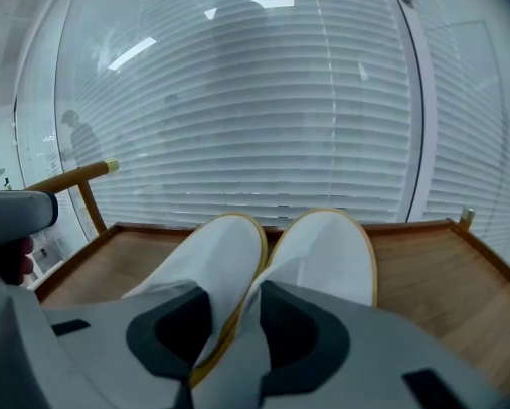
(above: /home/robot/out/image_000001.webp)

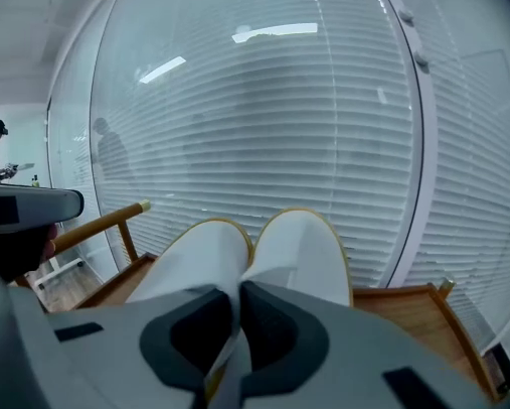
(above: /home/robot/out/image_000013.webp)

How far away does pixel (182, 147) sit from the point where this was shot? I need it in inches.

12.6 in

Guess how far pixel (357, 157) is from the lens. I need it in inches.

9.2 in

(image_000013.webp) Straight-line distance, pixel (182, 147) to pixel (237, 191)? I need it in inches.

6.8 in

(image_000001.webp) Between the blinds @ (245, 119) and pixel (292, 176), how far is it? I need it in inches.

4.8 in

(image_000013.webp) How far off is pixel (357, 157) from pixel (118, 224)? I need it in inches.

19.3 in

